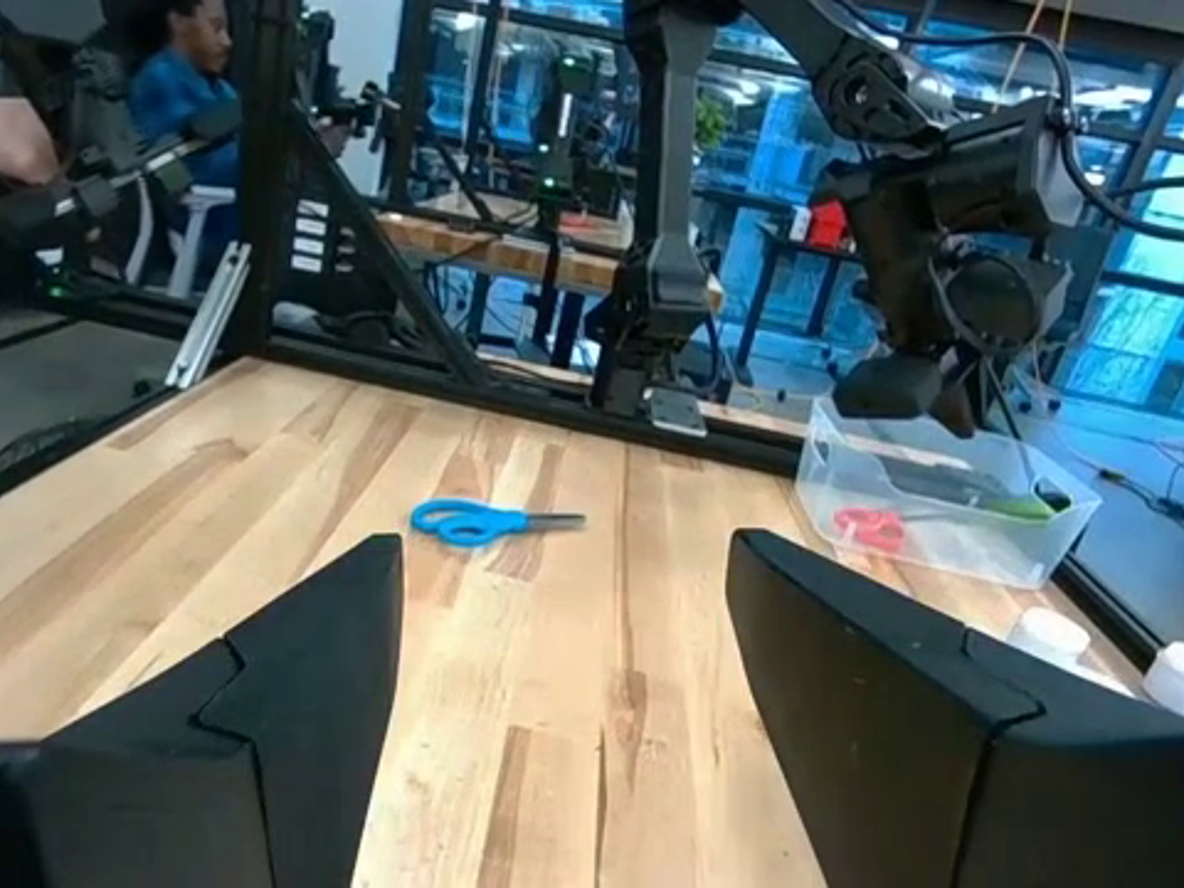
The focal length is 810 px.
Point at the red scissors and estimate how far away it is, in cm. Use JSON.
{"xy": [871, 526], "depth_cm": 61.8}
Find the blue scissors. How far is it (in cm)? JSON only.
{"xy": [460, 521], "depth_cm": 53.8}
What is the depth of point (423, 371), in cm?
76.9
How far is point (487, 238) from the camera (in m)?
1.671
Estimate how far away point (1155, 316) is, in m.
3.799
